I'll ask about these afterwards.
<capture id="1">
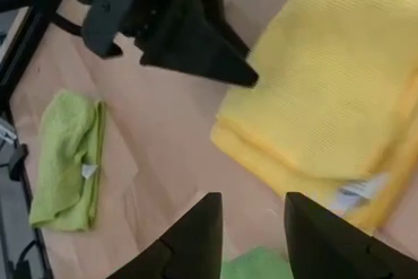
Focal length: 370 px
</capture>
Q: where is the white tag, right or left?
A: Left.
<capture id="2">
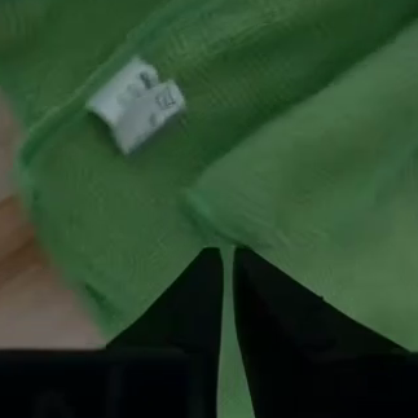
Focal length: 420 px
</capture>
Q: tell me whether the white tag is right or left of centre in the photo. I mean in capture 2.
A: Left.
